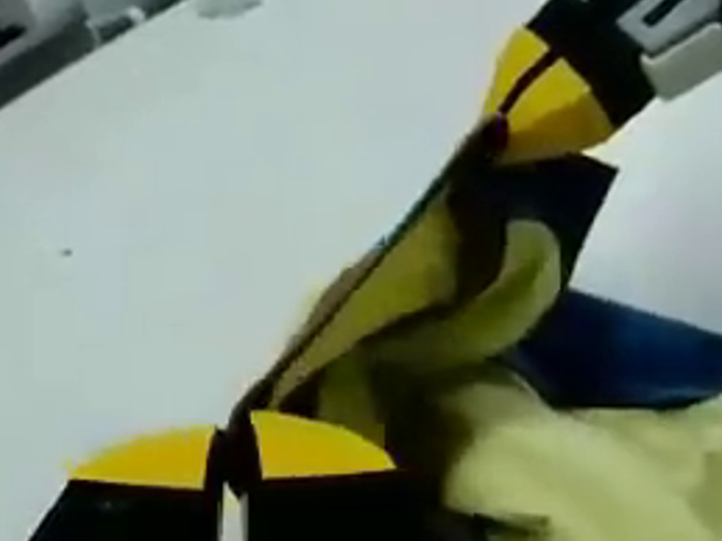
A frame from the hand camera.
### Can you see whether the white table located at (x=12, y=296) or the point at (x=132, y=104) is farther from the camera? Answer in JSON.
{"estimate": "point at (x=132, y=104)"}

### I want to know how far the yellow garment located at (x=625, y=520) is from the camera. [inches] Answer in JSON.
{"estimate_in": 7.6}

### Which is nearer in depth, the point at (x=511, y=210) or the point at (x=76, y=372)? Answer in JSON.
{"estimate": "point at (x=511, y=210)"}

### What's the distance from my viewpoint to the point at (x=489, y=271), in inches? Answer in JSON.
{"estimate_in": 8.2}

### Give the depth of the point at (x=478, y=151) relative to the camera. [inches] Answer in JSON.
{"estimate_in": 7.6}

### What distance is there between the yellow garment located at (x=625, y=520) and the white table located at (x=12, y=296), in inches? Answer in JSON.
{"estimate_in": 17.2}

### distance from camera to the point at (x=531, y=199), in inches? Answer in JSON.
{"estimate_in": 8.1}

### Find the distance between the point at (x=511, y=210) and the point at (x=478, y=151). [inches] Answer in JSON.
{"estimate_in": 1.0}

